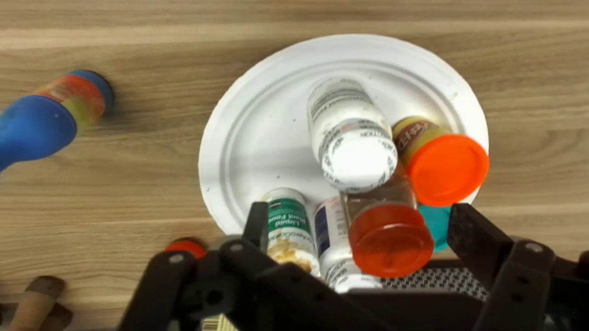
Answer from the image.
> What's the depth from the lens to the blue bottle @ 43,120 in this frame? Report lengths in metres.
About 0.178 metres
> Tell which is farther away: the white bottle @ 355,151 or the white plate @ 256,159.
The white plate
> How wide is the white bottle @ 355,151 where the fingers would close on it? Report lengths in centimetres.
About 4.3 centimetres
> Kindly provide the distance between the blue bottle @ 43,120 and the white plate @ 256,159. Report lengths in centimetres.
About 13.7 centimetres
